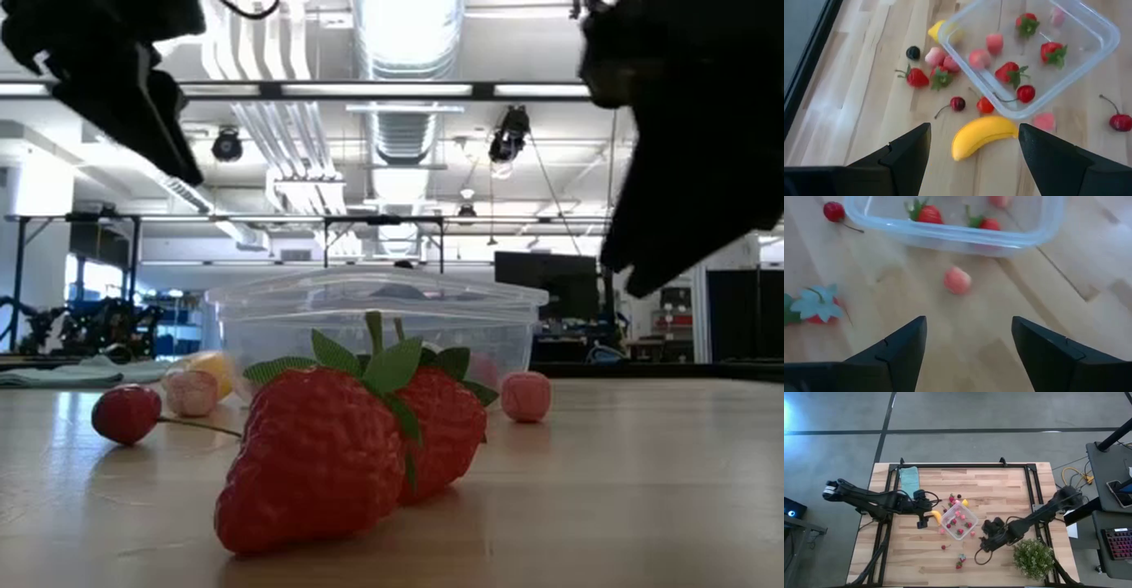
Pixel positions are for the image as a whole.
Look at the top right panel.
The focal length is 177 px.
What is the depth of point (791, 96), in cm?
32.5
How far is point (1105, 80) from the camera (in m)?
0.250
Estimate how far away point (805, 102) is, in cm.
33.5
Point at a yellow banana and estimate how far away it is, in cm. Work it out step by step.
Position in the image: (982, 133)
Opposite edges: (951, 146), (1012, 122)
Size in the image = sqrt((1012 - 951)^2 + (146 - 122)^2) = 66 px
Actual size: about 8.9 cm
Depth = focal length * actual size / size in the image = 177 * 8.9 / 66 = 23.9 cm
